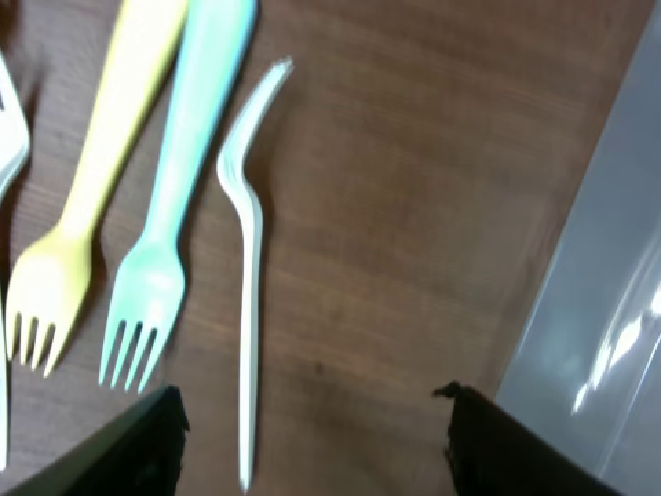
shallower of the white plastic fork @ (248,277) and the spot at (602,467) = the white plastic fork @ (248,277)
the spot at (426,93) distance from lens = 183 mm
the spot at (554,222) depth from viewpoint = 196 mm
